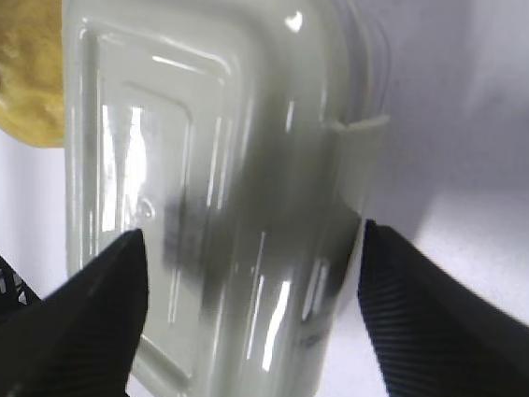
- depth reading for the pear (centimetres): 18
- L/R offset from the gripper to the pear (centimetres): left by 9
- Up/down to aim the jaws at the pear (camera frame): up
